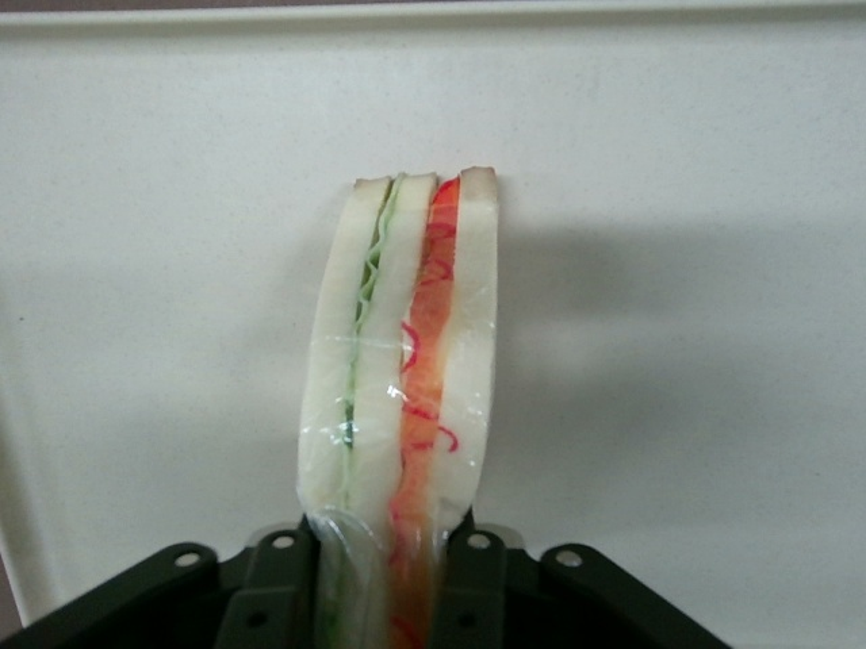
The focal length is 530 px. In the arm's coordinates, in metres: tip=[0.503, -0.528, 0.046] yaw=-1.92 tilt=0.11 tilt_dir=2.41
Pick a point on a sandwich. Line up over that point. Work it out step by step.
Sandwich: pixel (403, 380)
Where the gripper would land: (397, 499)
Error right in the picture ≈ 0.006 m
Error up in the picture ≈ 0.049 m
Picture right, in the arm's axes = (cos(yaw), sin(yaw)) = (cos(-1.92), sin(-1.92)) = (-0.342, -0.940)
Picture up, in the arm's axes = (-sin(yaw), cos(yaw)) = (0.940, -0.342)
Move = error right * picture right + error up * picture up = 0.006 * (-0.342, -0.940) + 0.049 * (0.940, -0.342) = (0.044, -0.022) m
Goal = tip + move = (0.503, -0.528) + (0.044, -0.022) = (0.547, -0.550) m
Length of the move = sqrt(0.044^2 + (-0.022)^2) = 0.049 m
Already lined up (within 0.02 m)? 0.049 >= 0.02, so no
